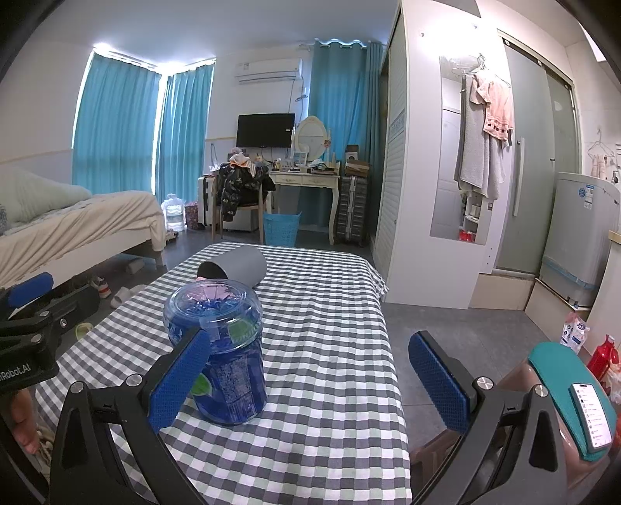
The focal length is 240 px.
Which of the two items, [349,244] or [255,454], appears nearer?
[255,454]

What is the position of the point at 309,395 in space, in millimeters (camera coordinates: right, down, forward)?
(-1, 124, 197)

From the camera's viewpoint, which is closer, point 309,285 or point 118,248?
point 309,285

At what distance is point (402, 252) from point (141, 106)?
3.845 meters

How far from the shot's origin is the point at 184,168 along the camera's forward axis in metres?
3.037

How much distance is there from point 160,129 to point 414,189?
3.741 m

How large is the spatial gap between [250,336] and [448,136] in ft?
4.635

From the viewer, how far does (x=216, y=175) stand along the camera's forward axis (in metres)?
1.853

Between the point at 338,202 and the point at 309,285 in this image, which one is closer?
the point at 309,285

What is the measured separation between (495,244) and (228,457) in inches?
64.69

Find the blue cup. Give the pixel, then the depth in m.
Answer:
(217,349), 0.130 m

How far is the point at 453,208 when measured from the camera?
45.91 inches

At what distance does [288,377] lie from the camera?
220 millimetres

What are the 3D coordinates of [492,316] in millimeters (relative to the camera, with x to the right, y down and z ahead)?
(1218, 370, 1234)

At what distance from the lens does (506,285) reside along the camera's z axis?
4.059ft

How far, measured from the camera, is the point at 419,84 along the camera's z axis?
93.8 centimetres

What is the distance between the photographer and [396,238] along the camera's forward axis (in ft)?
4.142

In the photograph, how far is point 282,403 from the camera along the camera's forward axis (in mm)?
188
